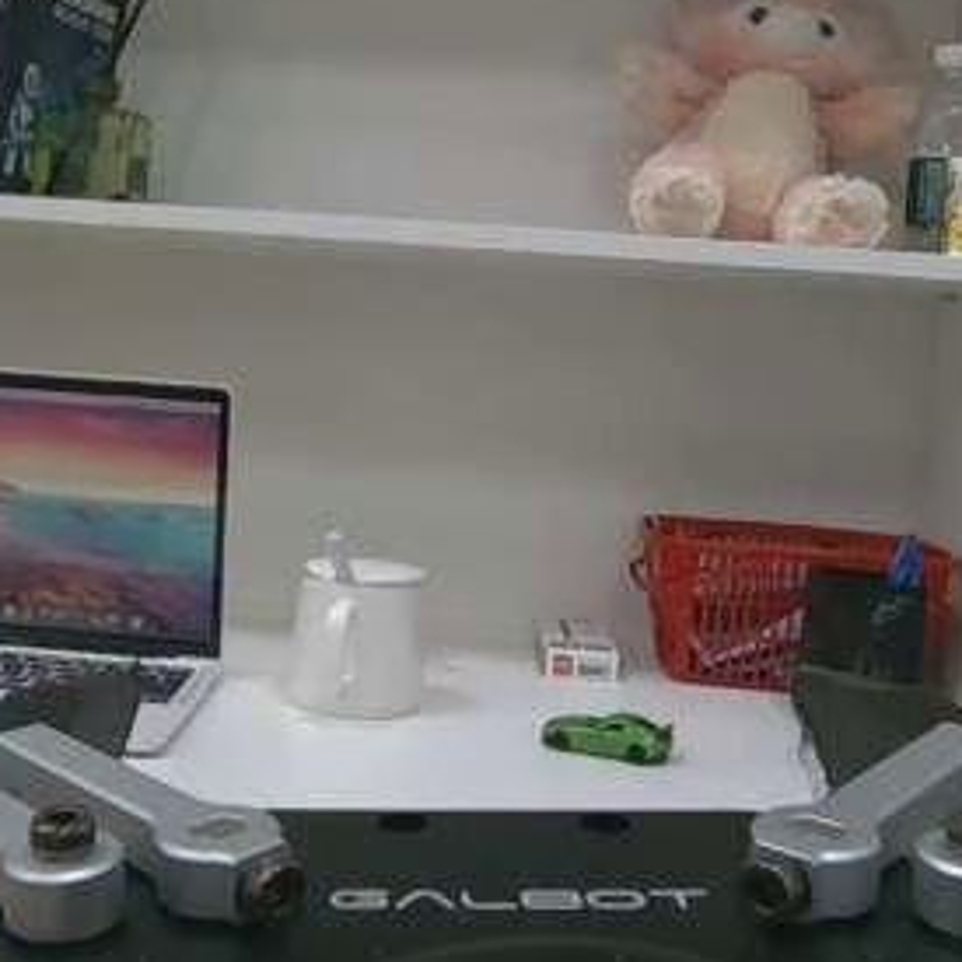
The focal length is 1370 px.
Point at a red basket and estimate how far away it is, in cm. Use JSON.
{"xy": [725, 578], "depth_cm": 106.7}
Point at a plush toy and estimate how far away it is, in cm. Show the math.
Location: (774, 89)
Edges: (632, 92), (915, 108)
Size in pixels = sqrt((915 - 632)**2 + (108 - 92)**2) = 283 px
Physical size ~ 22.6 cm
Depth = focal length * physical size / size in pixels = 1370 * 22.6 / 283 = 109.4 cm
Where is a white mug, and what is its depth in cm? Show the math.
Location: (355, 666)
Edges: (352, 715), (357, 561)
Size in pixels = sqrt((357 - 352)**2 + (715 - 561)**2) = 154 px
Physical size ~ 10.3 cm
Depth = focal length * physical size / size in pixels = 1370 * 10.3 / 154 = 91.6 cm
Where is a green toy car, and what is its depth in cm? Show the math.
Location: (624, 736)
Edges: (543, 739), (673, 739)
Size in pixels = 673 - 543 = 130 px
Physical size ~ 8.1 cm
Depth = focal length * physical size / size in pixels = 1370 * 8.1 / 130 = 85.4 cm
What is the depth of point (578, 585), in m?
1.25
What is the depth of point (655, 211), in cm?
103.9
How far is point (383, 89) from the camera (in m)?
1.27
